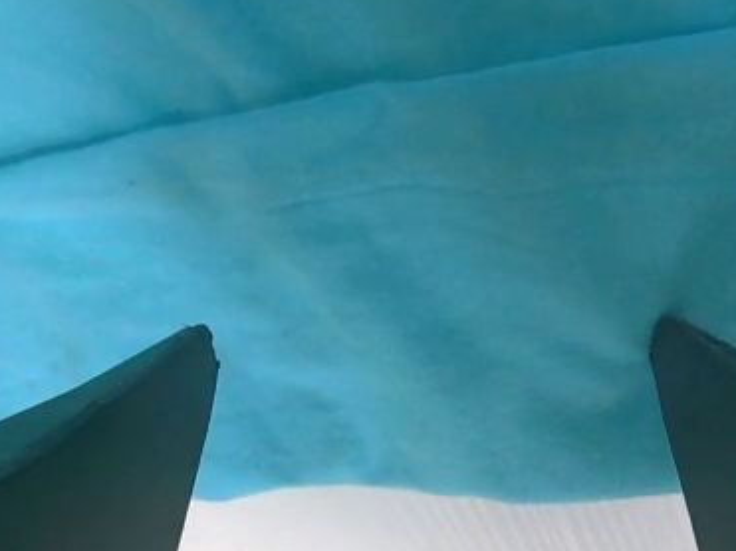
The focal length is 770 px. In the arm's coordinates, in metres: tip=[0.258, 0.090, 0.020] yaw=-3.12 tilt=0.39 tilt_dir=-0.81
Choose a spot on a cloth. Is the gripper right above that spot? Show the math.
Cloth: pixel (441, 163)
Spot straight below the gripper: (458, 284)
Error right in the picture ≈ -0.004 m
Error up in the picture ≈ 0.027 m
Picture right, in the arm's axes = (cos(yaw), sin(yaw)) = (cos(-3.12), sin(-3.12)) = (-1.000, -0.022)
Picture up, in the arm's axes = (-sin(yaw), cos(yaw)) = (0.022, -1.000)
Move = error right · picture right + error up · picture up = -0.004 · (-1.000, -0.022) + 0.027 · (0.022, -1.000) = (0.005, -0.027) m
Goal = tip + move = (0.258, 0.090) + (0.005, -0.027) = (0.263, 0.063) m
Distance to move = √(0.005² + (-0.027)²) = 0.027 m
Lined up (within 0.02 m)? 0.027 ≥ 0.02, so no
